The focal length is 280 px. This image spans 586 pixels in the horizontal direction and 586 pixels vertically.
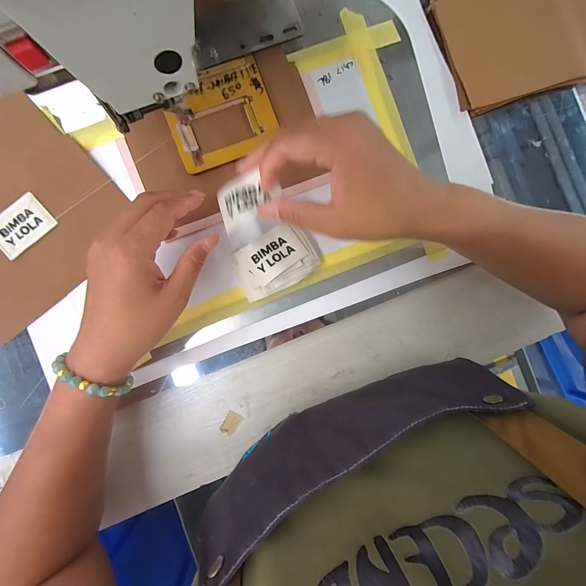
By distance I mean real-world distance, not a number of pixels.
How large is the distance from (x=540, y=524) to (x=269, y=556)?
0.15 m

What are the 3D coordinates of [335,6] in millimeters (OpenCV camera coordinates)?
(45, -308, 295)

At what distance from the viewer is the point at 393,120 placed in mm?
297

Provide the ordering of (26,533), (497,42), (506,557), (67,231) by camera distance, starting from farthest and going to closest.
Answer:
(497,42) > (67,231) > (26,533) > (506,557)

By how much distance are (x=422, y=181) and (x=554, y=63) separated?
0.962 ft

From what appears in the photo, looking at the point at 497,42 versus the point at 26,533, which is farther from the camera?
the point at 497,42

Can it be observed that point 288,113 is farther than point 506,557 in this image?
Yes

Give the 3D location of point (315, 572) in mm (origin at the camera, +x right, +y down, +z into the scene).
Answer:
(13, 160, 157)

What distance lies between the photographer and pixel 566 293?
0.23 m

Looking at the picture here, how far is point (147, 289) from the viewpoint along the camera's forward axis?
0.658ft

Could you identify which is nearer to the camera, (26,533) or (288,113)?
(26,533)

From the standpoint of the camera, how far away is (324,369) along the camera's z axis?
0.31 m

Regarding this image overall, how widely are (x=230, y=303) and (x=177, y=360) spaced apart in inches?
3.21

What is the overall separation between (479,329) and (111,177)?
43.6cm

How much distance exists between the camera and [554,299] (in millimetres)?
248

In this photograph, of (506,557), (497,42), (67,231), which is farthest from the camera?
(497,42)

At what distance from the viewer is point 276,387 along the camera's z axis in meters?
0.31

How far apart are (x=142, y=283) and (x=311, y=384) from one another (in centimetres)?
20.6

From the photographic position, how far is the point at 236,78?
283mm

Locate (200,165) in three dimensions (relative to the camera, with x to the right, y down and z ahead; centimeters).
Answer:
(-9.5, -13.2, 28.3)

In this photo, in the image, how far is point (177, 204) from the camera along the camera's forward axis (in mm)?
217

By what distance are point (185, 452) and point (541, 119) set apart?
21.25 inches

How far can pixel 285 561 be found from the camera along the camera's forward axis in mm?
161
